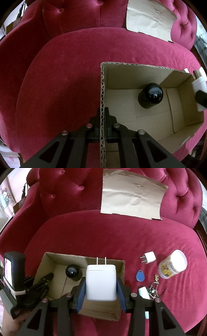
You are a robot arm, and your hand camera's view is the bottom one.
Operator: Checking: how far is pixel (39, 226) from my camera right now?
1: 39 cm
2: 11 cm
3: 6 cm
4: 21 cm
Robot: 1
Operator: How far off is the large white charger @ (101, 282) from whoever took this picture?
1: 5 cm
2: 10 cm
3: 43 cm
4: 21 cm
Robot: 2
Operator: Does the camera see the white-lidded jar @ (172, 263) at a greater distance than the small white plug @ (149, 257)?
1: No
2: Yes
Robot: 1
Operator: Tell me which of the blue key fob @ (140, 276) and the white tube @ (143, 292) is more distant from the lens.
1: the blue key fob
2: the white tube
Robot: 1
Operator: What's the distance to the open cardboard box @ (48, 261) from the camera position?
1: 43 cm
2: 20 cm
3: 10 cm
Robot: 2
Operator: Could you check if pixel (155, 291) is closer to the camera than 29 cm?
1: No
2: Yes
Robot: 2
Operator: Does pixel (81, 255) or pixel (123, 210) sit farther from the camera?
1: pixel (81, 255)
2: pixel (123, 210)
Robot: 2
